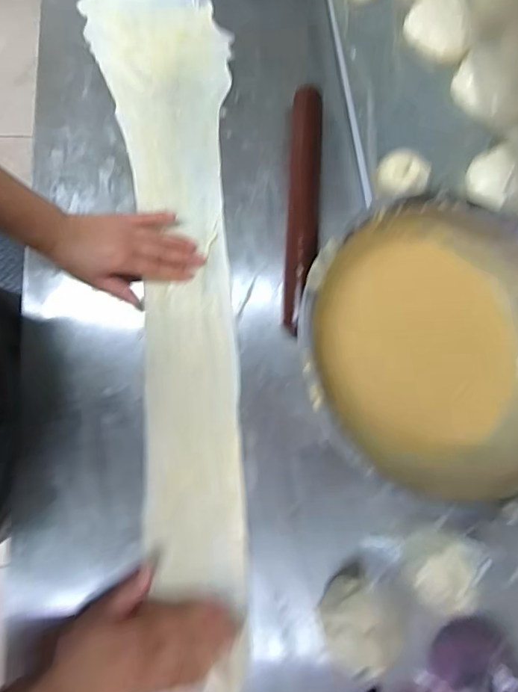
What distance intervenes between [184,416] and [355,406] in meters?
0.19

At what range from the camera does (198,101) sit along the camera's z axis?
56.5 centimetres

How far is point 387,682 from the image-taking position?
1.721 feet

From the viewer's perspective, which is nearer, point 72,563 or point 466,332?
point 72,563

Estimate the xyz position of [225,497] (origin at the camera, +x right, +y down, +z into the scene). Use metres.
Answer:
(-0.038, 0.145, 0.519)

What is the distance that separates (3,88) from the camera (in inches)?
57.39

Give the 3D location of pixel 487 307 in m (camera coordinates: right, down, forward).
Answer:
(0.265, -0.055, 0.568)

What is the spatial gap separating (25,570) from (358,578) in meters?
0.33

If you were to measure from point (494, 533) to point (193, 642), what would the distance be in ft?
1.03

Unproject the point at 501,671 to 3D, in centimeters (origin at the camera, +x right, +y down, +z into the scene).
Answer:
(22.9, 29.9, 53.9)

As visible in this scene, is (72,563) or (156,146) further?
(156,146)

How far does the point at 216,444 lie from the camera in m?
0.53

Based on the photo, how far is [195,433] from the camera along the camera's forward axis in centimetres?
52.6

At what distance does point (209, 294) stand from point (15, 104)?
148.6cm

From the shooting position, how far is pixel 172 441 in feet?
1.72

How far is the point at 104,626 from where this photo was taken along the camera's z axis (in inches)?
18.53

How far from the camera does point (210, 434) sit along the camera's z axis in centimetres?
52.7

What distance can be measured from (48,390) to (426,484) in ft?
1.32

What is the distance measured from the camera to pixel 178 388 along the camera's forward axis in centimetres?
53.2

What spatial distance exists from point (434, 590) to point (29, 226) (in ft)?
1.77
